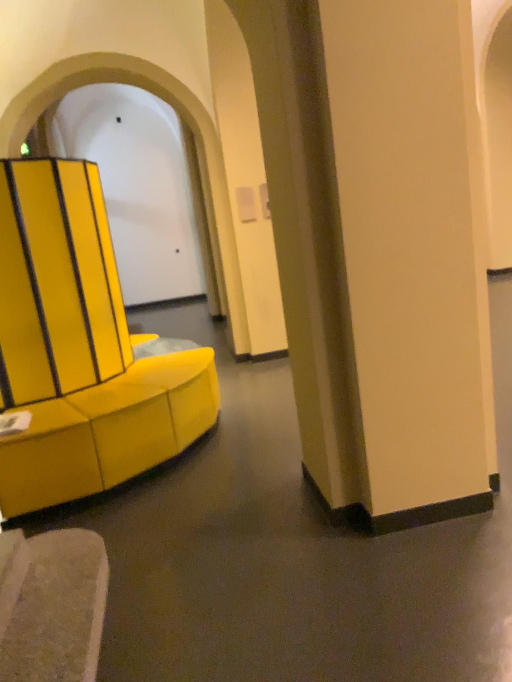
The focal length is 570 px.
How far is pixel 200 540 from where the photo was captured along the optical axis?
103 inches

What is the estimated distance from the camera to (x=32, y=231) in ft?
11.1

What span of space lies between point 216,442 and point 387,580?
5.90 feet

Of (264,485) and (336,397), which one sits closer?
(336,397)

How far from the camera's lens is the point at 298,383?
289 cm

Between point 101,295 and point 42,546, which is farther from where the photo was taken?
point 101,295

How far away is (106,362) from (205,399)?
71 centimetres

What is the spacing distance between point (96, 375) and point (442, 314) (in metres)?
2.36

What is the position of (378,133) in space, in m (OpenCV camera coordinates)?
(0.47, -0.76, 2.18)

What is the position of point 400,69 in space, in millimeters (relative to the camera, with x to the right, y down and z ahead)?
(545, -993, 2154)

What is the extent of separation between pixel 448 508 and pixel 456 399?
0.50 metres

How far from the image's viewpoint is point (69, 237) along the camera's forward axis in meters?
3.58

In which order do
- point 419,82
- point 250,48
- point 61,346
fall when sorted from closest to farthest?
1. point 419,82
2. point 250,48
3. point 61,346

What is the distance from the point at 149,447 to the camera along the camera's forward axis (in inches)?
132

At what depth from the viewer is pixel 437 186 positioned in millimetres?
2264

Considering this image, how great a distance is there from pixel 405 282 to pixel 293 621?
4.40ft

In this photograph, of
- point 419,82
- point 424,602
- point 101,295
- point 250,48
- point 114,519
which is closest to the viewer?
point 424,602

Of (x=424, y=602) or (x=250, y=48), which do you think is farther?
(x=250, y=48)

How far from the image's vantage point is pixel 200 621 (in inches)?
82.7

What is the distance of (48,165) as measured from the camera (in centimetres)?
341

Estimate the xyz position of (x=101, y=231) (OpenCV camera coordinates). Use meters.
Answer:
(-1.04, -0.69, 3.87)

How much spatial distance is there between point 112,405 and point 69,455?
0.35 meters

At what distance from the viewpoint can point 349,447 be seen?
2.56 metres
